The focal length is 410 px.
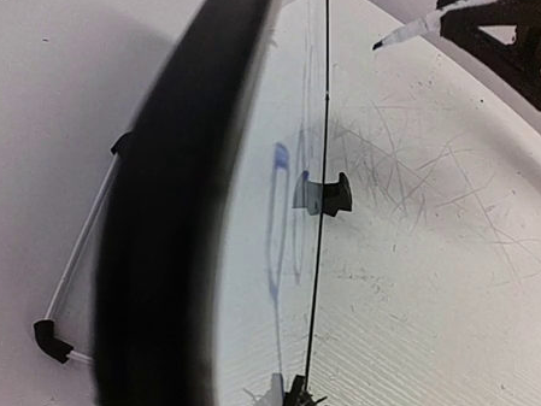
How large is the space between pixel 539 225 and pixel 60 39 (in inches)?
21.47

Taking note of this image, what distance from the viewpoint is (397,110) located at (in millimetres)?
427

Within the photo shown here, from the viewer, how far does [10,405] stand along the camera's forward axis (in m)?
0.162

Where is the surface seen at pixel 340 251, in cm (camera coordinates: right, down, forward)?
(5.0, 3.5, 29.1)

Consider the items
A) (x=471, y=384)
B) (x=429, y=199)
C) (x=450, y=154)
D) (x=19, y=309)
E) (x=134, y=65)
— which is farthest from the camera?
(x=450, y=154)

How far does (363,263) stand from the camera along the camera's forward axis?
0.292m

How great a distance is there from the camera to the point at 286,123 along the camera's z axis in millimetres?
311

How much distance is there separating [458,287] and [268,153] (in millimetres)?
193

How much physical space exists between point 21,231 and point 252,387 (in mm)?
162

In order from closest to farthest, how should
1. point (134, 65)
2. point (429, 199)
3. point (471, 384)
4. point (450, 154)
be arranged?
point (471, 384), point (134, 65), point (429, 199), point (450, 154)

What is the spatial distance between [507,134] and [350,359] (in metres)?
0.442

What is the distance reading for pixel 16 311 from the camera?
0.189 meters

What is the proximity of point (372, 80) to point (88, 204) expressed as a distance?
33.8cm

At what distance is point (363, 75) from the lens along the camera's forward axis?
0.443 meters

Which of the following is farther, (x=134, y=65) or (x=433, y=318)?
(x=134, y=65)

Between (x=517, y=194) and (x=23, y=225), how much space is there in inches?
19.60

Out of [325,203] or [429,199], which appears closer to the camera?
[325,203]

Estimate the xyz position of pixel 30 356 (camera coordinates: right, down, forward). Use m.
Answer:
(-0.126, 0.080, 0.180)

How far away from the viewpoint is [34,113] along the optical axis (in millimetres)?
260

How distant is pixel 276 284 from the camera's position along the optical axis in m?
0.249

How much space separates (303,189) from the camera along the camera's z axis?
0.978 feet

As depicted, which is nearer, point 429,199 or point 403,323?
point 403,323

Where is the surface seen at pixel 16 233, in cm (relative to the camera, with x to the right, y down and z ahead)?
(-15.1, 1.8, 21.2)
